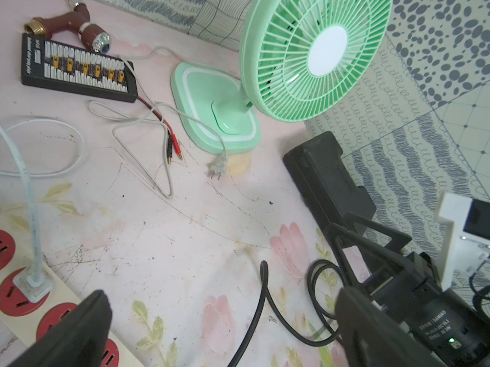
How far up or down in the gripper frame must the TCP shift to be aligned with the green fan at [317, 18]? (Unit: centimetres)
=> 10.8 centimetres up
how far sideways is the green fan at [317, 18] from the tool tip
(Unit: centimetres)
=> 11.3 centimetres to the right
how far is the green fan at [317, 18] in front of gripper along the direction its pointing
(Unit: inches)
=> 10.7 inches
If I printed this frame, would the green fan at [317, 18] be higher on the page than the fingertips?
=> yes
